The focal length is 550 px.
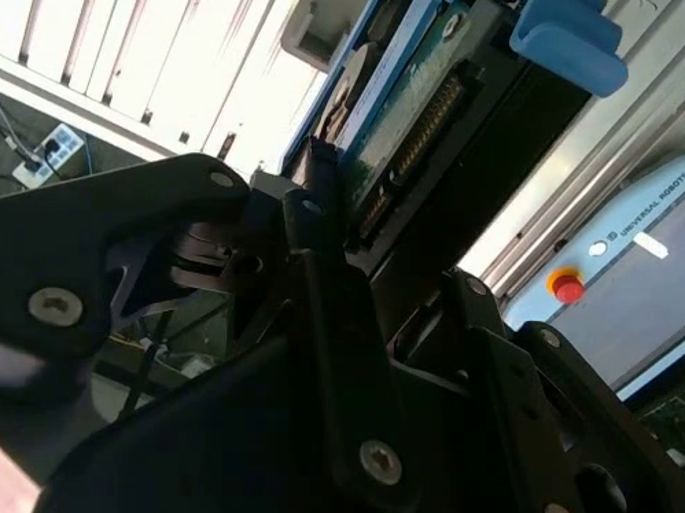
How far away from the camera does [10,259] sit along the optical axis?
0.07 m

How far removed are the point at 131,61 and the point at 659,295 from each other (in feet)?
1.96

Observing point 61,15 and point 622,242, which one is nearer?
point 61,15

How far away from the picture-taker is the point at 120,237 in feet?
0.28

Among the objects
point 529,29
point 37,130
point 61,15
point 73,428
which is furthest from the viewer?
point 37,130

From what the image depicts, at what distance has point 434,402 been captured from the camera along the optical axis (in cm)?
9.0

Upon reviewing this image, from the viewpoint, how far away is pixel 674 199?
0.53m

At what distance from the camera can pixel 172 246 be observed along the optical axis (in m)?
0.10

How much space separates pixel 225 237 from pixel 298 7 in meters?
0.41

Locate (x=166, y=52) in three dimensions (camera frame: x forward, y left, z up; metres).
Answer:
(0.483, 0.160, 0.186)

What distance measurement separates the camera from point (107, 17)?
46.5 cm

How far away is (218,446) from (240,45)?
47.1cm

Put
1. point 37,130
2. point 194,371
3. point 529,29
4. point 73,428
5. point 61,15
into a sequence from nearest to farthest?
point 73,428
point 529,29
point 61,15
point 37,130
point 194,371

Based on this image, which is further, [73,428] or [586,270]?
[586,270]

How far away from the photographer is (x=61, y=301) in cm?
7.0

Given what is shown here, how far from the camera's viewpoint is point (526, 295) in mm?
593

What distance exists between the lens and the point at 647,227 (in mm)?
546

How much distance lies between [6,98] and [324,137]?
4.848 feet

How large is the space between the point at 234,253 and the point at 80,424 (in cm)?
5.0

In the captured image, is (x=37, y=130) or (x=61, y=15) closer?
(x=61, y=15)

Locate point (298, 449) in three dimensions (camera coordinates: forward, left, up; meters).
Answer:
(0.071, 0.006, -0.025)

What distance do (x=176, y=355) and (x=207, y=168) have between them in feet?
5.98

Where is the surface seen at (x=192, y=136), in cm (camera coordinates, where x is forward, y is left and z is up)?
(53.0, 14.8, 11.9)
